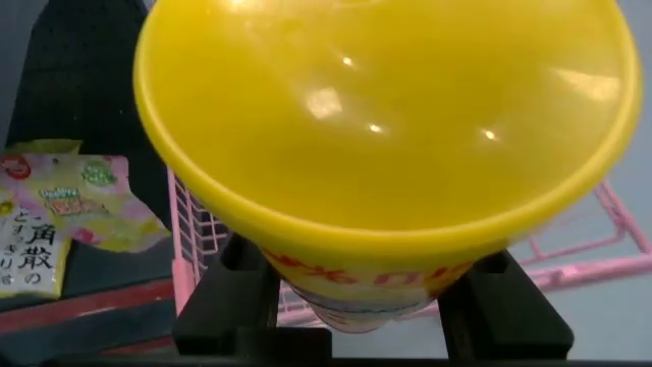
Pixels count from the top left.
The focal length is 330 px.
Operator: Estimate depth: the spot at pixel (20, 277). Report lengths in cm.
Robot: 50.1
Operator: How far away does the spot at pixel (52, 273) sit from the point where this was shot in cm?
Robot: 50.9
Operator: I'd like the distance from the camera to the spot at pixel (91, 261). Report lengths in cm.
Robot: 53.4
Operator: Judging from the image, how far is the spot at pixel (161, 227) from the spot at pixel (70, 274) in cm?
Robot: 17.0
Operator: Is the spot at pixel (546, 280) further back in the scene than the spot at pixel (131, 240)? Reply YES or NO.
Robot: NO
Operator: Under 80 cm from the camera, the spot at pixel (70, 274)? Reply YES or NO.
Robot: YES
